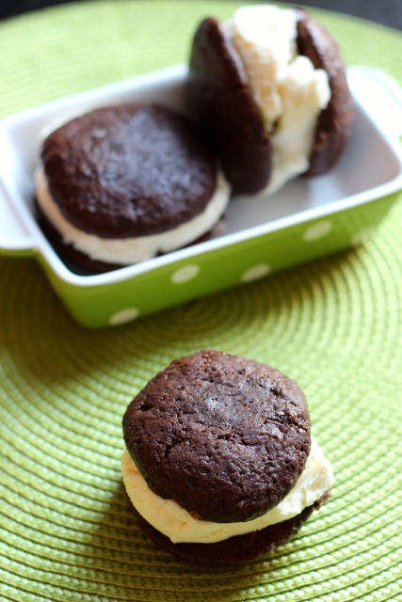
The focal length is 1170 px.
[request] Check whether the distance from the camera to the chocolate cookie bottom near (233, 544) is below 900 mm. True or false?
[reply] true
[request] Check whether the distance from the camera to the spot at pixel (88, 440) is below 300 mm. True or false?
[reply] false
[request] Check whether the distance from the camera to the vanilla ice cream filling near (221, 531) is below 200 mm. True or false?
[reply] false
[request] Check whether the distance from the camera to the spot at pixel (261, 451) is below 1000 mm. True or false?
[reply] true
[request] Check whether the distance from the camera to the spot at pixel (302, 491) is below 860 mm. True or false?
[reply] true
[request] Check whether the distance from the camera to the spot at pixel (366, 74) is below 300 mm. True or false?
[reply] false
